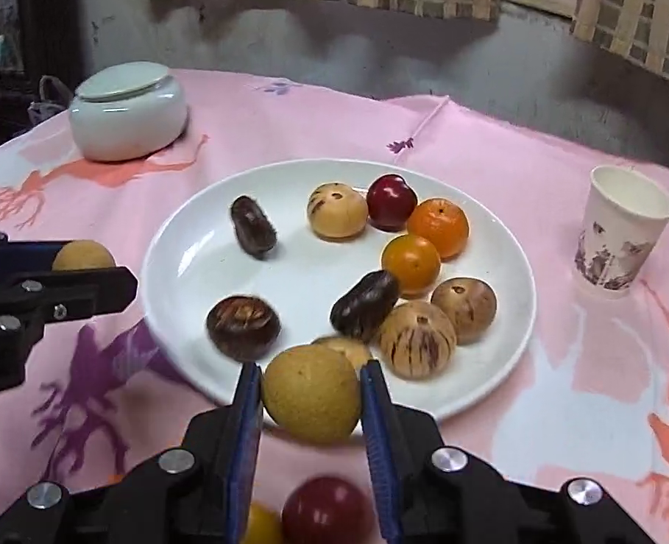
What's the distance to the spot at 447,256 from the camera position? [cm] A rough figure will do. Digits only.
32
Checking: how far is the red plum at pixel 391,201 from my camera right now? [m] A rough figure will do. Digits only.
0.34
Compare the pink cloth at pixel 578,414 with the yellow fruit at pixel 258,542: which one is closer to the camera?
yellow fruit
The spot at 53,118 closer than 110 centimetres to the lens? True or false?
True
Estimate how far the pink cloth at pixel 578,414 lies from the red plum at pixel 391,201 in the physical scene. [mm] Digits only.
203
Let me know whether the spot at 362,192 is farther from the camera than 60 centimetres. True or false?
False
